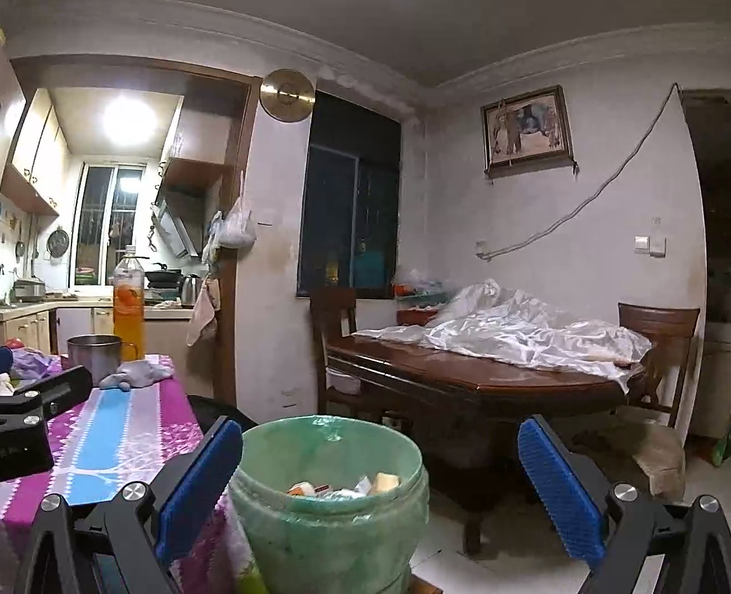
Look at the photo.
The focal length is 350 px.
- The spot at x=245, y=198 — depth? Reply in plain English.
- Estimated at 1.68m.
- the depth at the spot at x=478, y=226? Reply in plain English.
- About 2.11m from the camera.
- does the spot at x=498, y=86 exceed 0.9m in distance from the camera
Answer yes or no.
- Yes
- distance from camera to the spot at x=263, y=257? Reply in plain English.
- Roughly 1.76m.
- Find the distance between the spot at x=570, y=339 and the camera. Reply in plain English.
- About 0.98m.
